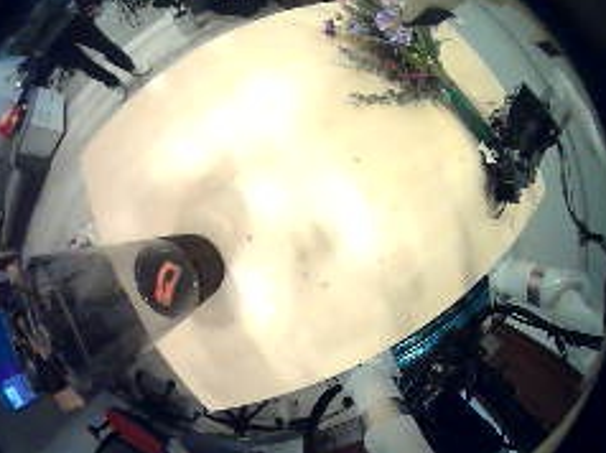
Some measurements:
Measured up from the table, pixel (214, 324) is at 0.00 metres.
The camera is 0.31 metres above the table.
